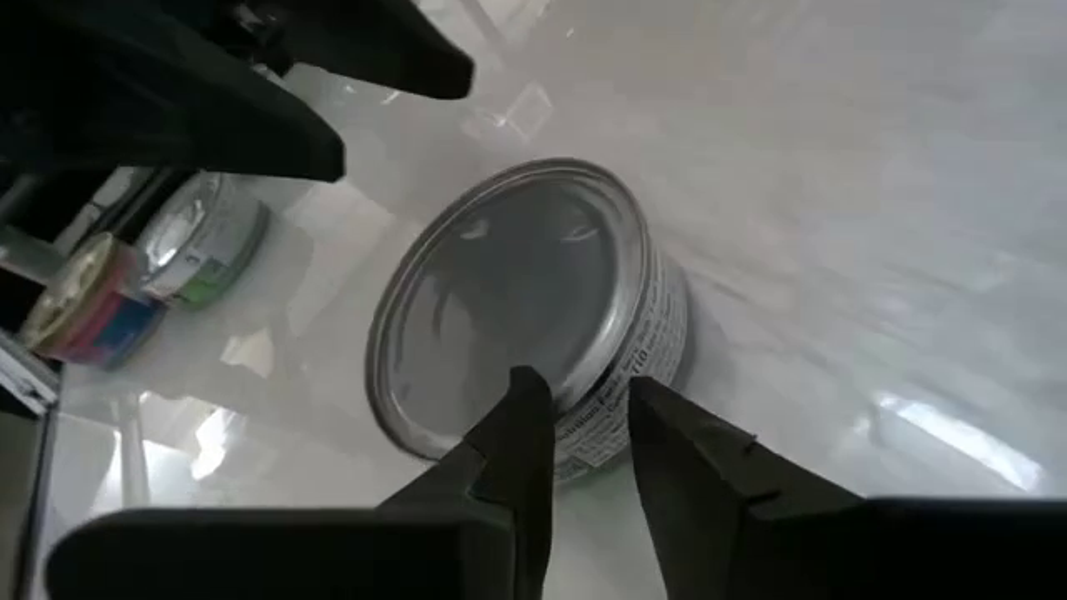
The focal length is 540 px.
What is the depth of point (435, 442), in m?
0.120
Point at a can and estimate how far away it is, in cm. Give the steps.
Location: (197, 242)
Opposite edges: (155, 296), (239, 192)
Apparent size = sqrt((239 - 155)^2 + (296 - 192)^2) = 134 px
Actual size ≈ 7.5 cm
Distance = focal length * actual size / apparent size = 540 * 7.5 / 134 = 30.2 cm
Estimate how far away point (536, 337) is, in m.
0.120
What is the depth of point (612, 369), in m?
0.109
